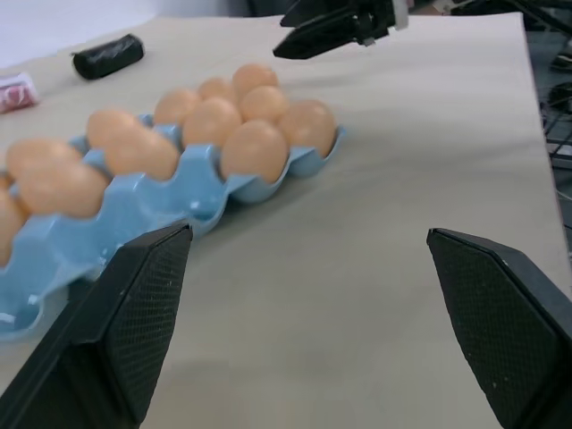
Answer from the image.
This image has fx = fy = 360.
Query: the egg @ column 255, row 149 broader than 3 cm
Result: yes
